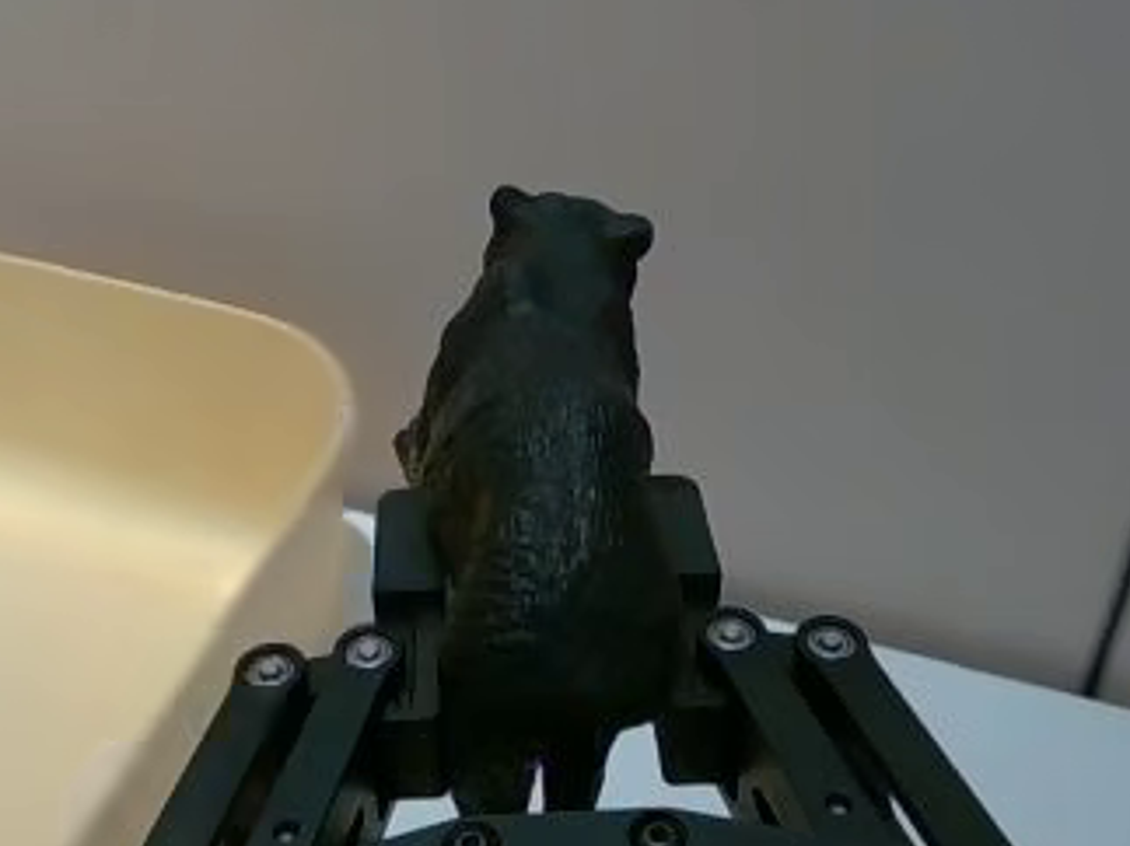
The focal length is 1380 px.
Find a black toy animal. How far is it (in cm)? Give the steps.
Position in the image: (540, 407)
Opposite edges: (429, 507), (649, 488)
Span in the image = sqrt((649 - 429)**2 + (507 - 488)**2) = 221 px
Actual span ~ 2.5 cm
Depth = focal length * actual span / span in the image = 1380 * 2.5 / 221 = 15.6 cm
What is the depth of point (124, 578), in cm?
40.8
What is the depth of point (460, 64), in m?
0.367
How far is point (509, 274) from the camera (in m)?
0.172
